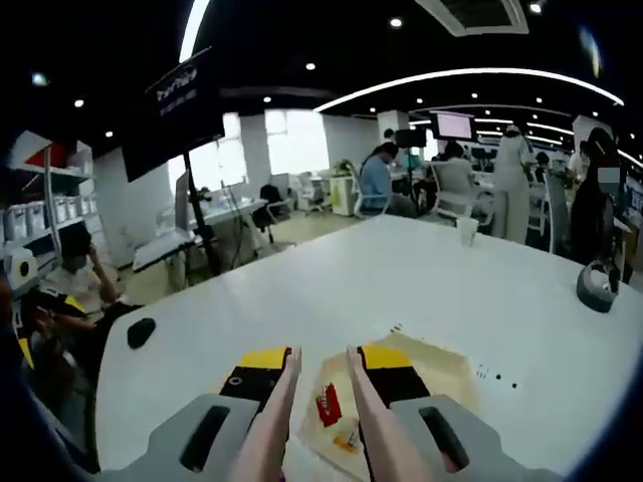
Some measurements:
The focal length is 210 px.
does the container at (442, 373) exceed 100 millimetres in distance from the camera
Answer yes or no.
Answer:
yes
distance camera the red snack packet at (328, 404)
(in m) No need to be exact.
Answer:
0.18 metres, roughly.
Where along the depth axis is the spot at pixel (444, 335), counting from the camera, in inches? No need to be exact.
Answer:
I'd say 11 inches.
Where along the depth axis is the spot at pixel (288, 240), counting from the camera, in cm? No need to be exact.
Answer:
310 centimetres, roughly.
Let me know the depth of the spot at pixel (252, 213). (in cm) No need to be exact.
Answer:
The depth is 215 centimetres.
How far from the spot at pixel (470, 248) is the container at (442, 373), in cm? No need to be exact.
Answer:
Somewhere around 48 centimetres.
